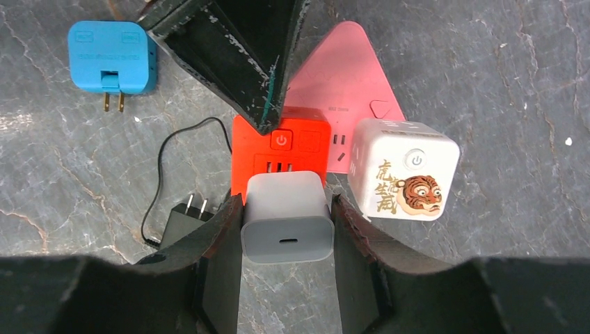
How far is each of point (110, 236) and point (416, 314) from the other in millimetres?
300

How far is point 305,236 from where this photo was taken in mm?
133

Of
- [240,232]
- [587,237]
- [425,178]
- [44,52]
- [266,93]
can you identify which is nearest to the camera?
[240,232]

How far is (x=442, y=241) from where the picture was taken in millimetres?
289

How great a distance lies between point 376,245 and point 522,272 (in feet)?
0.171

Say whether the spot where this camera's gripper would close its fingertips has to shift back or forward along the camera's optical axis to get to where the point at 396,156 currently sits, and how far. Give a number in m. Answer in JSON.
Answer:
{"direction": "forward", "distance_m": 0.034}

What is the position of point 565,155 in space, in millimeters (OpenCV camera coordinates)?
(258, -12, 282)

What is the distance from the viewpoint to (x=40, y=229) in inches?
10.94

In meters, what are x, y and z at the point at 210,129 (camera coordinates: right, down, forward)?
(-0.075, -0.035, 0.271)

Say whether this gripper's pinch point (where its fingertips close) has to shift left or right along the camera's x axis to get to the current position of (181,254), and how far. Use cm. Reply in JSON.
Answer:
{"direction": "left", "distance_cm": 2.7}

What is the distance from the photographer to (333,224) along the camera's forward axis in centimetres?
13.3

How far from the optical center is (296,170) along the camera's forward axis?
0.184 meters

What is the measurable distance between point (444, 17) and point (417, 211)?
184 mm

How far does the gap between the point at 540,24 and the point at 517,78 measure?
0.050 meters

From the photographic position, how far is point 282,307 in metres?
0.293

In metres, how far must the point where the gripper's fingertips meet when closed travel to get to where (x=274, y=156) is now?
0.041

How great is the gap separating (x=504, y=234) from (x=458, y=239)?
0.046 meters

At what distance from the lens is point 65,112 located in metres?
0.266

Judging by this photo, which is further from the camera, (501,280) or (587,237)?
(587,237)

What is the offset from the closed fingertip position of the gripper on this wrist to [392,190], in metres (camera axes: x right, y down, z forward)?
(0.064, -0.003, 0.041)

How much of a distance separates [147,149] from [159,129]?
0.022 m

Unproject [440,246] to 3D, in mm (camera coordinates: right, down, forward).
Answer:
(142, 76, 290)

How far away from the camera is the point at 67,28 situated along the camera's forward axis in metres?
0.257

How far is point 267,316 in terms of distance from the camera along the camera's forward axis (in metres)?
0.294

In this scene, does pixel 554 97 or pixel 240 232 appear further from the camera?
pixel 554 97

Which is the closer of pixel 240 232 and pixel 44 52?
pixel 240 232

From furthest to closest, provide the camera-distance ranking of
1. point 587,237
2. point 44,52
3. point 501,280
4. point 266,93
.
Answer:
point 587,237
point 44,52
point 266,93
point 501,280
